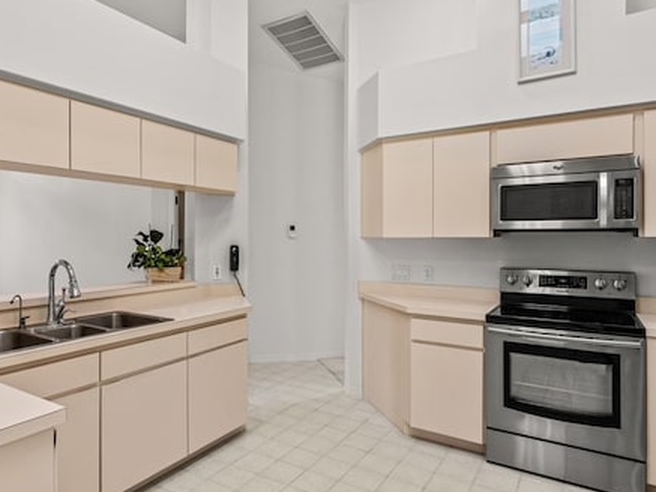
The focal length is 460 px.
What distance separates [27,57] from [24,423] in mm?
1849

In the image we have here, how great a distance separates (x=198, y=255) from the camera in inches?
136

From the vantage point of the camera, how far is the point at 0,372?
158 cm

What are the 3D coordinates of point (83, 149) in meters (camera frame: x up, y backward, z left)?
(0.54, -2.36, 1.35)

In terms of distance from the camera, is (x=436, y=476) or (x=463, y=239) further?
(x=463, y=239)

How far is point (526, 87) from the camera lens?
9.92 feet

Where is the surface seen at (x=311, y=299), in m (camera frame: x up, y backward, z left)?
(-0.59, -5.08, 0.21)

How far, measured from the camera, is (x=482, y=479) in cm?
264

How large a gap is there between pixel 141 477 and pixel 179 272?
1.46m

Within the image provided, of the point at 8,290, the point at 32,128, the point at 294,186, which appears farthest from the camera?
the point at 8,290

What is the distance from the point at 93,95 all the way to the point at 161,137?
55cm

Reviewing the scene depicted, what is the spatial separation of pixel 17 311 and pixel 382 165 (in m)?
2.58

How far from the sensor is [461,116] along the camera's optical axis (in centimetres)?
320

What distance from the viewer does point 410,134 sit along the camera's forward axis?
338cm

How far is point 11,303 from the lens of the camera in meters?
2.06

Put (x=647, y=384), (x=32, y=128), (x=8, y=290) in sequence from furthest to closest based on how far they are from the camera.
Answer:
(x=8, y=290) → (x=647, y=384) → (x=32, y=128)

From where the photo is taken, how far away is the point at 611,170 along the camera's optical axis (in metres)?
2.80

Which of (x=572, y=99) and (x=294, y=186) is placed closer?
(x=572, y=99)

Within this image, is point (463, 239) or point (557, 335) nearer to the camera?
point (557, 335)

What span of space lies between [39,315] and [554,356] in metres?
2.79

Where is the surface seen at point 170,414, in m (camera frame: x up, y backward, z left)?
(-0.92, -2.38, 0.86)

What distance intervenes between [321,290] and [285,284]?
0.43 m

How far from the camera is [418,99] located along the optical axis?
3.33m
